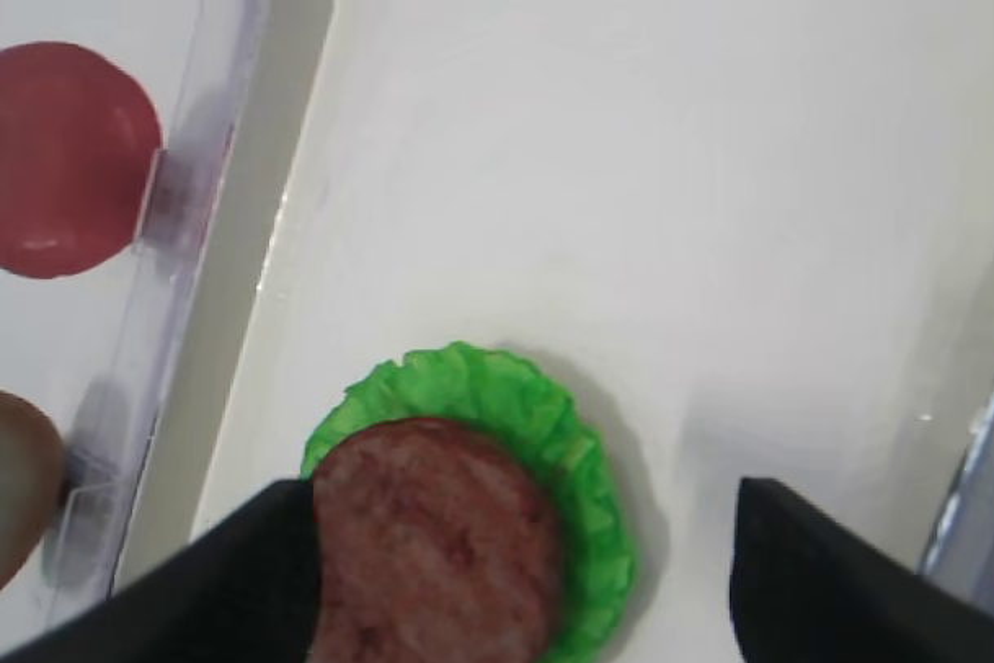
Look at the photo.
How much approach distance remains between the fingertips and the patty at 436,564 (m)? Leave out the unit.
0.076

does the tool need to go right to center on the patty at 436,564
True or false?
False.

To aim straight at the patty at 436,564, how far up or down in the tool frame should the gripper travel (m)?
down by 0.060

